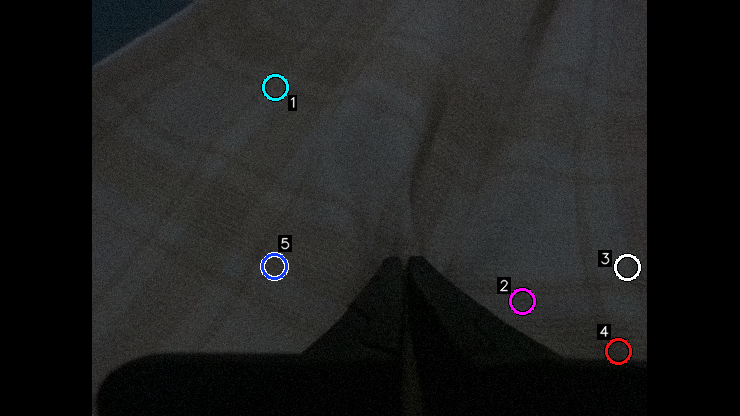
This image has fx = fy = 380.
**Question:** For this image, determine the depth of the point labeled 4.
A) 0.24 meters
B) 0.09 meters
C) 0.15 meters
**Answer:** B

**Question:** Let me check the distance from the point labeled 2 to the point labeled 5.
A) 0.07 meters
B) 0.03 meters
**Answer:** A

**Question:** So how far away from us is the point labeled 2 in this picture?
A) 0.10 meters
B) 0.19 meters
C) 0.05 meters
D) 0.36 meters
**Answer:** A

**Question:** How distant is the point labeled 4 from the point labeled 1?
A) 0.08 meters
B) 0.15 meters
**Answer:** B

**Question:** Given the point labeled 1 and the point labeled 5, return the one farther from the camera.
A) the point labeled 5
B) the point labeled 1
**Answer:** B

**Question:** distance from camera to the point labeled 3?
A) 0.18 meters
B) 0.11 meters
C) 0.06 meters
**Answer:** B

